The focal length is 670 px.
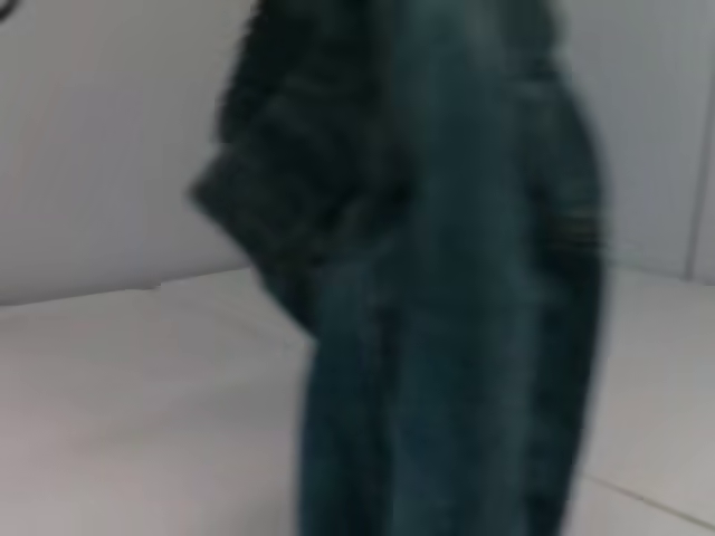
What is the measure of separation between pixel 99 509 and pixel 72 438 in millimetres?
93

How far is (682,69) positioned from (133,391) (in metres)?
0.720

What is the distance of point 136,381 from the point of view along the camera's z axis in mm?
534

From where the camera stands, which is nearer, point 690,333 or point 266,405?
point 266,405

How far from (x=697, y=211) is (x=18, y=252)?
779mm

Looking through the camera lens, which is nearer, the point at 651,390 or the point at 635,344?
the point at 651,390

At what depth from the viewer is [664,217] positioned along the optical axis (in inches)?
34.65

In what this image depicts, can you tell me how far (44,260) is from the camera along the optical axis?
69.7cm

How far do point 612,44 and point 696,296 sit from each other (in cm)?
33.8

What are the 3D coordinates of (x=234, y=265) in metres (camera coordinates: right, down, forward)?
(-0.165, -0.007, 0.856)

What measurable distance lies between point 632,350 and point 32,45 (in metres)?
0.633

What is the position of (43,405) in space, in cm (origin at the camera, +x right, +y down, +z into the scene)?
(-22.8, 9.6, 48.4)

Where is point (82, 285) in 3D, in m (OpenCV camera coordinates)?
(-0.303, 0.016, 0.732)

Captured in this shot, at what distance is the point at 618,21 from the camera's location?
33.74 inches

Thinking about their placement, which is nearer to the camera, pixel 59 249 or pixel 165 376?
pixel 165 376

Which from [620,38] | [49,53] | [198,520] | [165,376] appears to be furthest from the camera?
[620,38]

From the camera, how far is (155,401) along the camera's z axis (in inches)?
19.63

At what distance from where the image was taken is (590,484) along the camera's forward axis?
406 millimetres

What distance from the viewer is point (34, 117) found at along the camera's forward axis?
65.1cm

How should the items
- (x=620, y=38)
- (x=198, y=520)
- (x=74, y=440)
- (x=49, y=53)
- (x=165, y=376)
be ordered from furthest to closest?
(x=620, y=38) → (x=49, y=53) → (x=165, y=376) → (x=74, y=440) → (x=198, y=520)

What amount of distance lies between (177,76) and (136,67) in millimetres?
45

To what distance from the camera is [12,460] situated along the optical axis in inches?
16.01

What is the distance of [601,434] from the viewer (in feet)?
1.553
